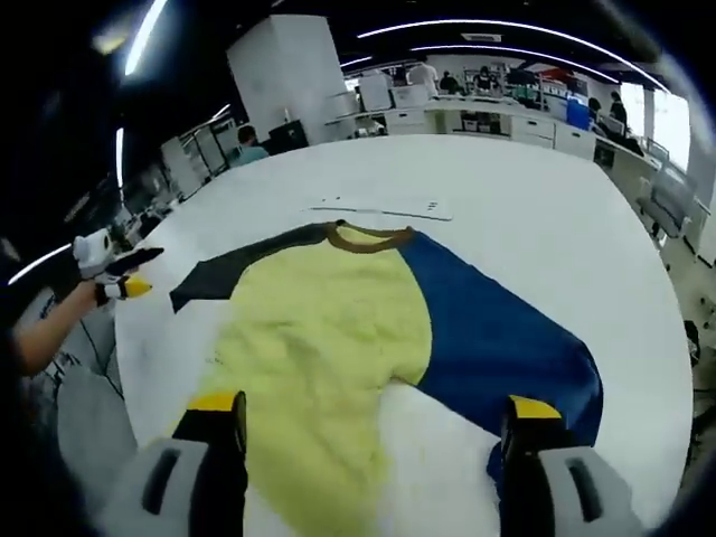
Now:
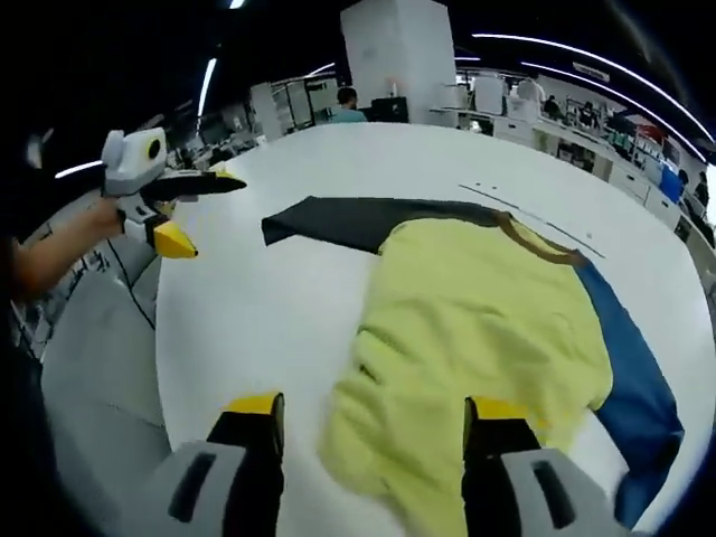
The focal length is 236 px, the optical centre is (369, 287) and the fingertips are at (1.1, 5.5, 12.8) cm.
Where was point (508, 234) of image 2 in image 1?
[332, 242]
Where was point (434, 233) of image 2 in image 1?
[268, 267]
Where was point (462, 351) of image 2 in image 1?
[263, 363]
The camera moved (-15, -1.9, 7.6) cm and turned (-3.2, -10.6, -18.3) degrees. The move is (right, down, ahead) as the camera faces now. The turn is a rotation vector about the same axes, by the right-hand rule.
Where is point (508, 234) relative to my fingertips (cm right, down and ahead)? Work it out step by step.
In image 1: (332, 242)
Lens distortion: too large to triangulate
Estimated depth ≈ 26.6 cm
Right of the camera ≈ 18.2 cm
Down from the camera ≈ -6.9 cm
From the fingertips = (right, down, depth) - fingertips = (18.2, -6.9, 26.6) - (1.1, 5.5, 12.8) = (17.1, -12.4, 13.8) cm
Between the fingers? no
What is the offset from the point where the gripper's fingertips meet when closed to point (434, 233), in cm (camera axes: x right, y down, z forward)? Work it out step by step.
In image 1: (268, 267)
Lens distortion: too large to triangulate
Estimated depth ≈ 27.6 cm
Right of the camera ≈ 8.0 cm
Down from the camera ≈ -6.6 cm
From the fingertips = (right, down, depth) - fingertips = (8.0, -6.6, 27.6) - (1.1, 5.5, 12.8) = (6.9, -12.1, 14.8) cm
Between the fingers? no
